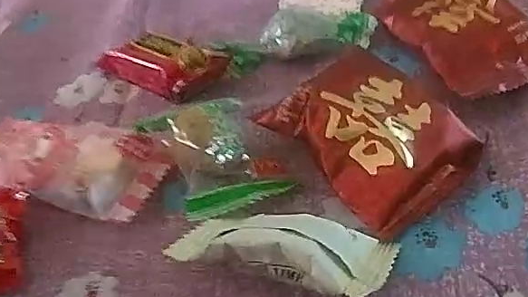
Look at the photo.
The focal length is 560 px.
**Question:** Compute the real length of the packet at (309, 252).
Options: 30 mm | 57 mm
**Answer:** 57 mm

